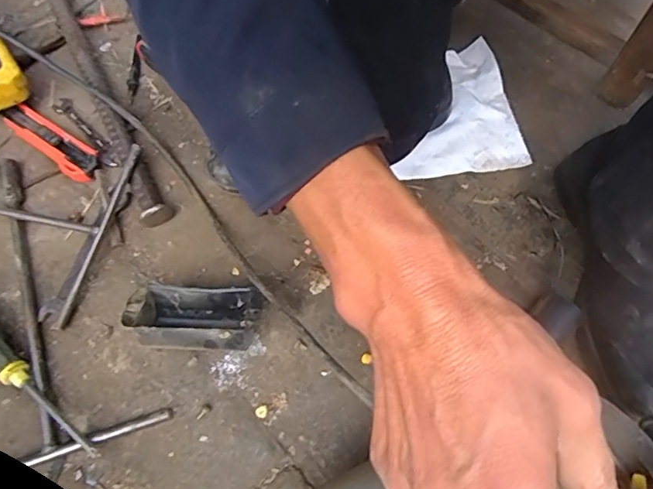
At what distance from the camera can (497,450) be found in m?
0.17

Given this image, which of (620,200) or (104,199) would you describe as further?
(104,199)

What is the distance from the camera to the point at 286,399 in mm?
414

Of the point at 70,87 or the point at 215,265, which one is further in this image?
the point at 70,87

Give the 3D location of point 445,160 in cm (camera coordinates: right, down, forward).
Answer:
(12.4, -8.7, 51.5)

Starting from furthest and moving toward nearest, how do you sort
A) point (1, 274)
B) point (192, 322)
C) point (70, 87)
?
point (70, 87) → point (1, 274) → point (192, 322)

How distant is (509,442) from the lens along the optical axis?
0.549ft

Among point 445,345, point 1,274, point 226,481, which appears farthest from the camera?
point 1,274

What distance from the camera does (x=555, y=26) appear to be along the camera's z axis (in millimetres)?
558

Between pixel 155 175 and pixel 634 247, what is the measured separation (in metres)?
0.43

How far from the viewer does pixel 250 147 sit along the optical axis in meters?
0.21

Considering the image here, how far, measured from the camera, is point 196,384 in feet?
1.39

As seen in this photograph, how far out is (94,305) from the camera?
1.520 feet

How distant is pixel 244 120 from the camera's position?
0.670ft

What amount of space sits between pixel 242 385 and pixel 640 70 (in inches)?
20.10

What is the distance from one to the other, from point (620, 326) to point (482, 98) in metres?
0.29

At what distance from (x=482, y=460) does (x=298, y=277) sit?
0.31 m

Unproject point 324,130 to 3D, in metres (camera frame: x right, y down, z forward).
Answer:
(0.000, -0.044, 0.196)

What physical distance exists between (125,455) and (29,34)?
1.647 feet

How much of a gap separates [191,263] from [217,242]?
0.03 m

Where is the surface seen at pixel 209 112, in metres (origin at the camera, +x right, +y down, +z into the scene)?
(-0.048, -0.055, 0.213)

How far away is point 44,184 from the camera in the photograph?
52.7cm

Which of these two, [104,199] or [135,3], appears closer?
[135,3]
